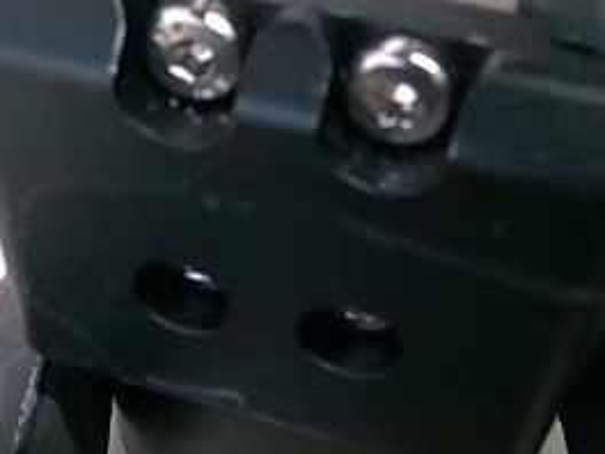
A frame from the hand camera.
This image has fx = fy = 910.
The camera is separated from point <253, 271> by 5 cm.
The image puts point <53, 312> at a depth of 6 cm.
The distance between the lens and point <523, 317> is 5 cm.
Point <583, 423> appears at a camera distance of 8 cm.
The camera depth at point <200, 377> is 6 cm.
